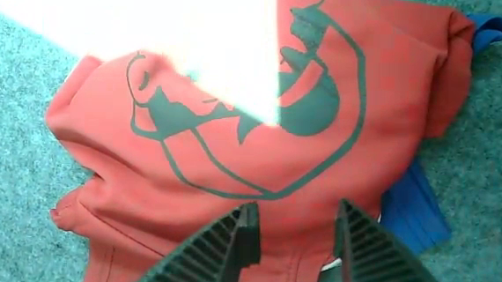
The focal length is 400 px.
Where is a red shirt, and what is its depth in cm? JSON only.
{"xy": [264, 156], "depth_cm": 20.4}
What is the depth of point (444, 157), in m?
0.245
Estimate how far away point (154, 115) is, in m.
0.218
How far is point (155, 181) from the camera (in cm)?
21.7
